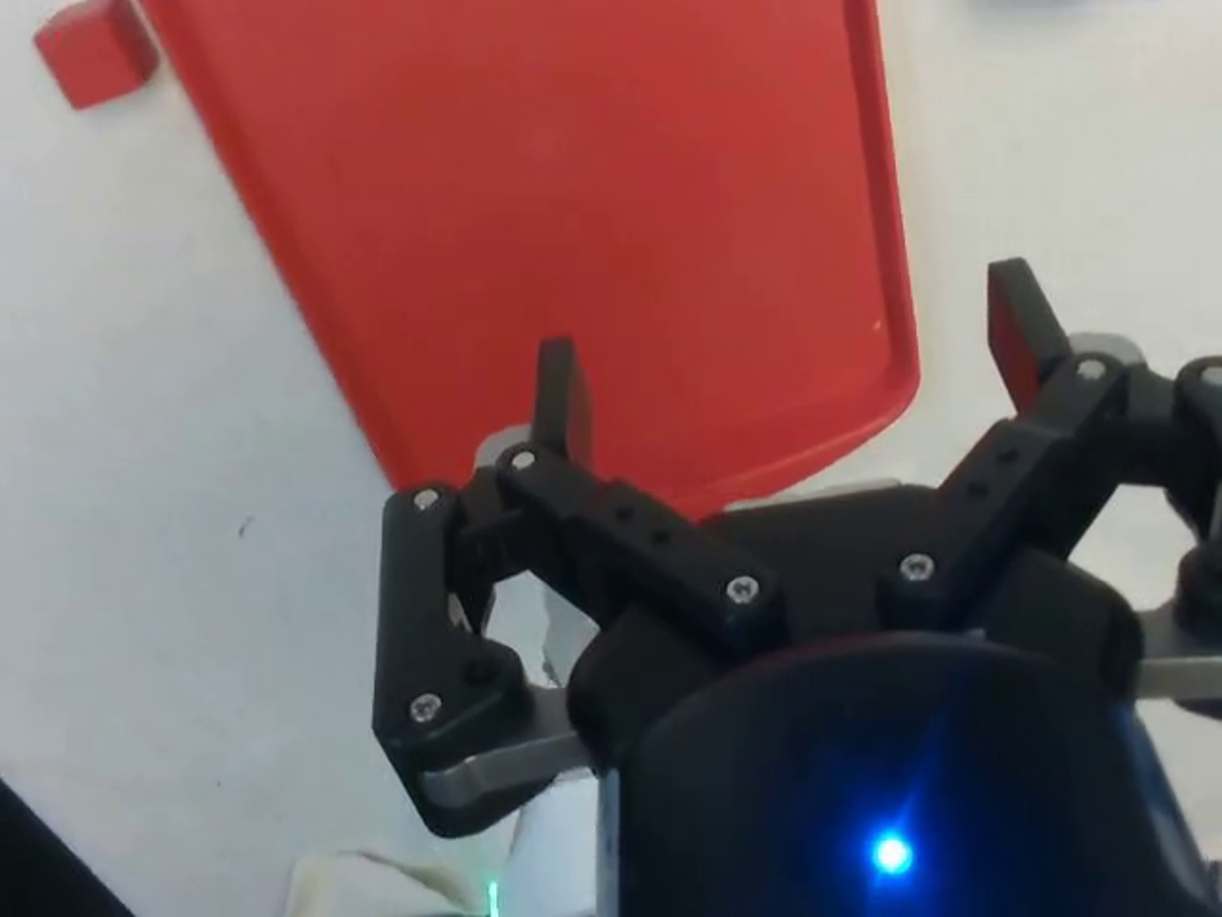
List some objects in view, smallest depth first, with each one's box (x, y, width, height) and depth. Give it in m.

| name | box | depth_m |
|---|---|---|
| red cube | [34, 0, 124, 109] | 0.416 |
| red tray | [143, 0, 773, 514] | 0.491 |

